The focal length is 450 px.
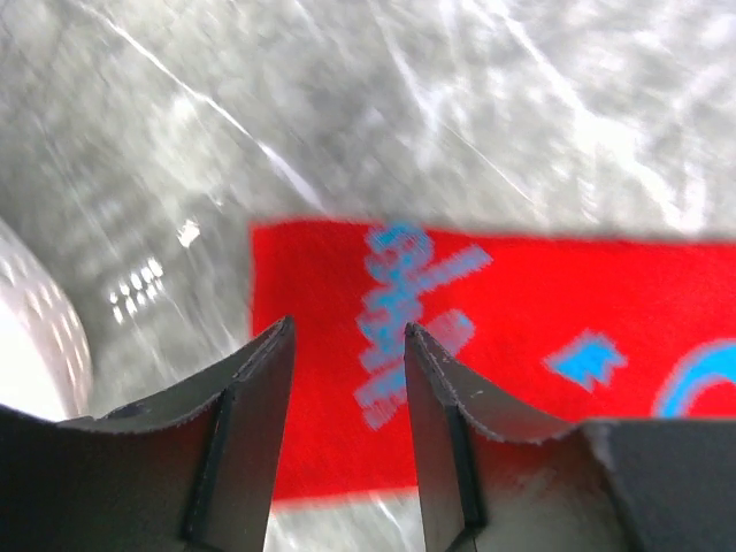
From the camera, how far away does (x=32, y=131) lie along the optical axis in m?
0.153

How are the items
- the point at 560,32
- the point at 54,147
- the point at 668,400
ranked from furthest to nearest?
the point at 668,400, the point at 560,32, the point at 54,147

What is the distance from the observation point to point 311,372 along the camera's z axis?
19.2 centimetres

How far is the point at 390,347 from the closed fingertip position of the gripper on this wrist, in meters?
0.053

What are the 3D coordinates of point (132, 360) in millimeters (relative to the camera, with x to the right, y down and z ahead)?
(-92, 32, 177)

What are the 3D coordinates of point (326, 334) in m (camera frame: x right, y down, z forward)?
(-0.017, 0.023, 0.191)

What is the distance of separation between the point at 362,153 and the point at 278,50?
0.160 ft

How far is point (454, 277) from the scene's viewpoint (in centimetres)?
20.0

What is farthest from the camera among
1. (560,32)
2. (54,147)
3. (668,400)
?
(668,400)

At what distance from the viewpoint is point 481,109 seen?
18.7 centimetres

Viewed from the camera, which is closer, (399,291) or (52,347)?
(52,347)

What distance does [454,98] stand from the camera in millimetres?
184

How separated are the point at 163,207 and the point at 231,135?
0.037m

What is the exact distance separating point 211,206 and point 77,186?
0.046 metres

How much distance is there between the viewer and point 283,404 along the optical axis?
0.412ft

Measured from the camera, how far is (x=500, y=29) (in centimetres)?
18.2

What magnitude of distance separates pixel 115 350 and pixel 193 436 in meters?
0.133

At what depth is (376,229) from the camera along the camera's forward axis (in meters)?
0.188

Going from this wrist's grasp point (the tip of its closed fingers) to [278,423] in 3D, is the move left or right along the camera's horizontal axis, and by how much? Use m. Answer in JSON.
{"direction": "left", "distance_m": 0.018}

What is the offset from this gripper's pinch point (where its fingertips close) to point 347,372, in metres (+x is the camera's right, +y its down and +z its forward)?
(-0.002, 0.023, 0.047)

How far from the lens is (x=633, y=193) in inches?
8.38

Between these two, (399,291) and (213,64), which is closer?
(213,64)

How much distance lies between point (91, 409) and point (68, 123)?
0.356 ft

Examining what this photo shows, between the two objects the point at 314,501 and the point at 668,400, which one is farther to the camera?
the point at 668,400

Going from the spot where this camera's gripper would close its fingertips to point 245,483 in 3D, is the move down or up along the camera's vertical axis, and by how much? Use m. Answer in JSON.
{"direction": "down", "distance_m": 0.023}

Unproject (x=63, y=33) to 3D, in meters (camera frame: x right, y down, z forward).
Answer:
(-0.102, -0.082, 0.149)

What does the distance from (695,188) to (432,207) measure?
138mm
